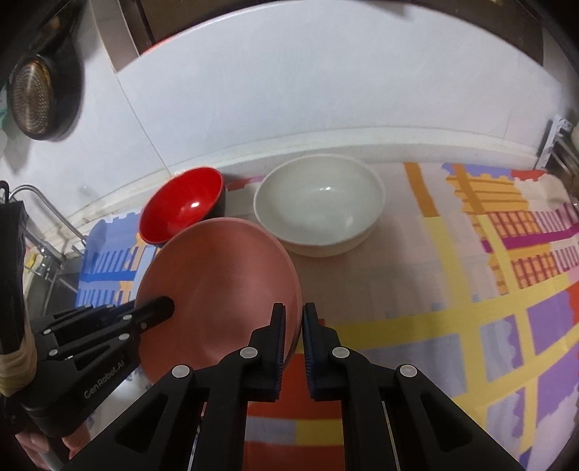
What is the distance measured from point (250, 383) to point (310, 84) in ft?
0.925

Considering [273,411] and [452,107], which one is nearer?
[273,411]

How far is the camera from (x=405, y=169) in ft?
0.876

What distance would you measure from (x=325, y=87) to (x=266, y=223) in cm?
17.9

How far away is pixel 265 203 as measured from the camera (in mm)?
228

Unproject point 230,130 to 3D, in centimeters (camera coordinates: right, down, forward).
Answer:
(-8.3, -15.8, 26.0)

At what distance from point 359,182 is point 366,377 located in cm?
20.6

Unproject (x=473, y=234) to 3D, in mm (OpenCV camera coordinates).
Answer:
(219, -18, 205)

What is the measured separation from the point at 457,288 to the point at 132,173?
489mm

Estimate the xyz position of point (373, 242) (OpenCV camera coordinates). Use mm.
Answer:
(86, -8, 226)

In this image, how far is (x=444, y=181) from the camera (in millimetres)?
250

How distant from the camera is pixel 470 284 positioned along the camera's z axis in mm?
176

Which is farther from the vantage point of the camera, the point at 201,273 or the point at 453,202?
the point at 453,202

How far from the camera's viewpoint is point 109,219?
0.342m

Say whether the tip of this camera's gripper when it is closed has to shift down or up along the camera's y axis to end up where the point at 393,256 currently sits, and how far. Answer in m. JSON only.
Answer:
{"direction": "up", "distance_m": 0.029}

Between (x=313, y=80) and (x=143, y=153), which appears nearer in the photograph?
(x=313, y=80)

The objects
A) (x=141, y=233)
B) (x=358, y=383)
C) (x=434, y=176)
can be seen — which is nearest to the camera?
(x=358, y=383)

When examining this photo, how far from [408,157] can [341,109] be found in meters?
0.117

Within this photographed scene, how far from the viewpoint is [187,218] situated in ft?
0.899

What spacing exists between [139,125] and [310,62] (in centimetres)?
24.6

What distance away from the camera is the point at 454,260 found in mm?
194

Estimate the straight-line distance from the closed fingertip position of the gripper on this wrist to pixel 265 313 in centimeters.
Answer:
3.1

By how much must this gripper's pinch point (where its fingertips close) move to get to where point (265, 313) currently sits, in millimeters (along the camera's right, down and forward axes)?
(-21, 8, 23)

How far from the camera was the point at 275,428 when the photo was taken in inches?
5.61

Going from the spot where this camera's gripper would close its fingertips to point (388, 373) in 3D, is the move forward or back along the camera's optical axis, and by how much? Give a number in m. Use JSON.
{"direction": "back", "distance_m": 0.062}

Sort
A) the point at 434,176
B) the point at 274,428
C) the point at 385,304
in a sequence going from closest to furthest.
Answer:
the point at 274,428 → the point at 385,304 → the point at 434,176

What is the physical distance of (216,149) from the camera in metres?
0.282
